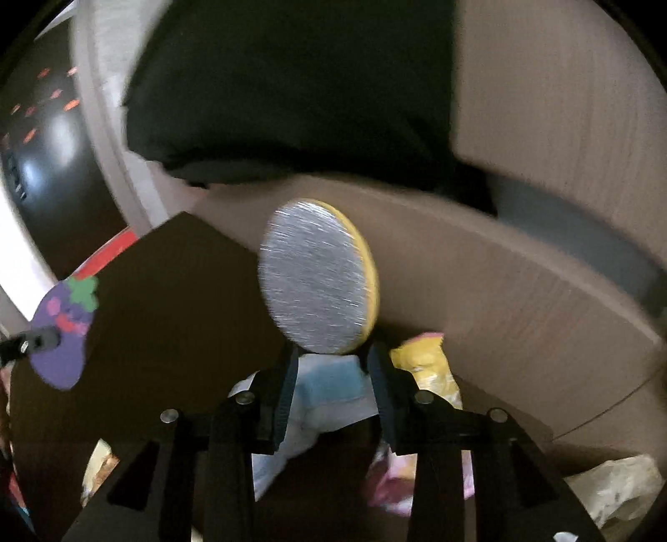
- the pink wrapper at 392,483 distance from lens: 10.9 centimeters
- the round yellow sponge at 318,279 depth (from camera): 15.9 centimeters
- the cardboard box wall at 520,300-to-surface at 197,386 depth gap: 7.7 centimeters
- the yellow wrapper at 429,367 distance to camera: 13.2 centimeters
